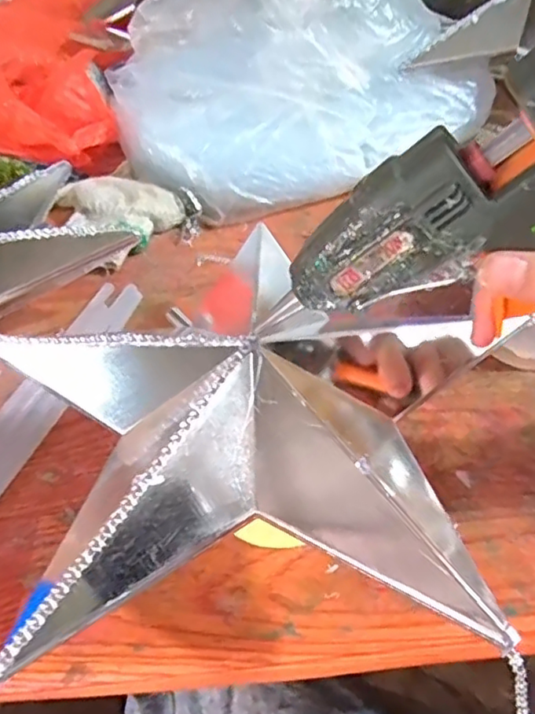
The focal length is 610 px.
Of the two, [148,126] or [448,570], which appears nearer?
[448,570]

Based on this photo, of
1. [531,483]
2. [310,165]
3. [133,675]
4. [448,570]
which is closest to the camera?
[448,570]

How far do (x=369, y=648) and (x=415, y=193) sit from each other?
19.5 centimetres

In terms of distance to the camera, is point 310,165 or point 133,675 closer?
point 133,675

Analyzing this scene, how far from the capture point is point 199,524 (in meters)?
0.224

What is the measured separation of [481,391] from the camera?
1.149 feet

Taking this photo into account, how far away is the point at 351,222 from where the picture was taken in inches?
7.80

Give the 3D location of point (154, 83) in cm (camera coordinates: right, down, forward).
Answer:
(-10.0, -24.3, 56.9)

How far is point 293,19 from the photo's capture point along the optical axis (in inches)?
19.26

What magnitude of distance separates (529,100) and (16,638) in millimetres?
222

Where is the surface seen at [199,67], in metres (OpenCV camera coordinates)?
(-0.057, -0.248, 0.546)

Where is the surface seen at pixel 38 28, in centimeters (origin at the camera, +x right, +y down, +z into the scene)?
(-24.2, -34.8, 69.1)

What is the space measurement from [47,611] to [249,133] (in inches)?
15.22

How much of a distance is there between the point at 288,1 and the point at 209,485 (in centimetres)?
41.6

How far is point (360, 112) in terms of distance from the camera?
490 millimetres

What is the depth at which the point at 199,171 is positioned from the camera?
48.6 cm

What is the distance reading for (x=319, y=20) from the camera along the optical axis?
490mm

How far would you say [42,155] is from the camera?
59.5 centimetres

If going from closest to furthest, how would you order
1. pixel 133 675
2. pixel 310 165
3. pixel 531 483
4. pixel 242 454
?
pixel 242 454, pixel 133 675, pixel 531 483, pixel 310 165

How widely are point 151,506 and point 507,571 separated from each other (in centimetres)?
16.6

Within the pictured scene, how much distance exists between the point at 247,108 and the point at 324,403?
0.334 m

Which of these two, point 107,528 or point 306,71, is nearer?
point 107,528

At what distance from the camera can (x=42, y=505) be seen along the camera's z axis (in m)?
0.335
